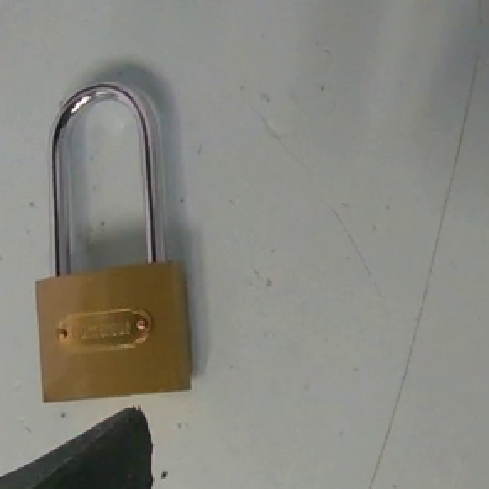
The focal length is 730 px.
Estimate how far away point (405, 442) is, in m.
0.234
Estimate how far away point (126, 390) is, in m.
0.249
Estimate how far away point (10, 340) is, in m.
0.280
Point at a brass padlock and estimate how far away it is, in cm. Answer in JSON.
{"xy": [116, 353], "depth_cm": 24.9}
